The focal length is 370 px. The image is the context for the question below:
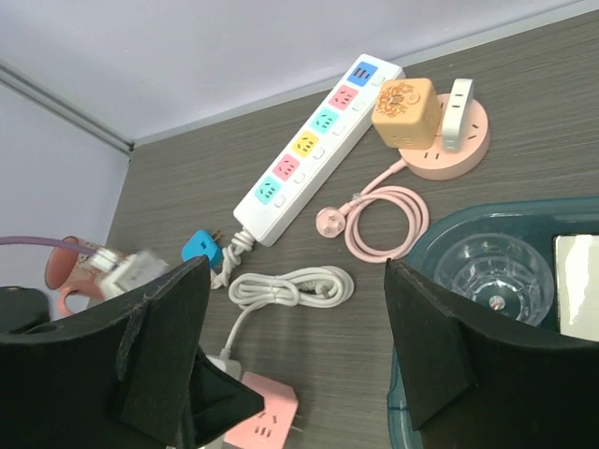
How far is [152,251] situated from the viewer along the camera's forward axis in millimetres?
650

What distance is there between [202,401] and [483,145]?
0.374 m

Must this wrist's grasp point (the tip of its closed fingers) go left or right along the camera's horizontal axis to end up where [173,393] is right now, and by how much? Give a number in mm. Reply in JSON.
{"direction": "left", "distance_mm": 36}

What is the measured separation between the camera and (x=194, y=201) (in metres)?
0.640

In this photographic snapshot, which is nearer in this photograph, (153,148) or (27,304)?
(27,304)

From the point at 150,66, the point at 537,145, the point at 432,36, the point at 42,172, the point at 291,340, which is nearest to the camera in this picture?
the point at 537,145

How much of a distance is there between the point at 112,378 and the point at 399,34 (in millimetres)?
554

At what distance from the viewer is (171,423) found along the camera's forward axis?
109mm

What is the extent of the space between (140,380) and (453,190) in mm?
397

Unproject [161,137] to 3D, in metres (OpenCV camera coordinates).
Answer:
(-0.300, -0.185, 0.784)

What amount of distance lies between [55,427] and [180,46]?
0.618 metres

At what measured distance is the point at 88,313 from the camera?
0.088 m

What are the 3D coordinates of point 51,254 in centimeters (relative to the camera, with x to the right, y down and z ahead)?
(-40.1, 5.0, 58.4)

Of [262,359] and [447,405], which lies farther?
[262,359]

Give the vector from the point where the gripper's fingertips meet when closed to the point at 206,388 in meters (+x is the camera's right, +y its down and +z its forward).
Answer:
(-0.074, 0.116, 0.147)

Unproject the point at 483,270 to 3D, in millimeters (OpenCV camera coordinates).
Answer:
(166, 42, 331)

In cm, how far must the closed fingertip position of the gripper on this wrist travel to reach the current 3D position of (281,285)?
30.3

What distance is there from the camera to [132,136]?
837mm

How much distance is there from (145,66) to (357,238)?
475 millimetres

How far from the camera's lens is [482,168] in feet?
1.337

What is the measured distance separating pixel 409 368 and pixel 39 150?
82.5 centimetres

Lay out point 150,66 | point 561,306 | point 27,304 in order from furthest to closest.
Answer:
point 150,66
point 561,306
point 27,304

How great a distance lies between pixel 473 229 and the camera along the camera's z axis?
312mm

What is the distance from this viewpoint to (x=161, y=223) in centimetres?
66.4

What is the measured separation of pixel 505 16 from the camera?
460 mm

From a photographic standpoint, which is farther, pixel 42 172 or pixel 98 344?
pixel 42 172

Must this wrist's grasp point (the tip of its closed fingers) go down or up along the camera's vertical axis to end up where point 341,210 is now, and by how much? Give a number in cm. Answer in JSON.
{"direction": "up", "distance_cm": 3.4}
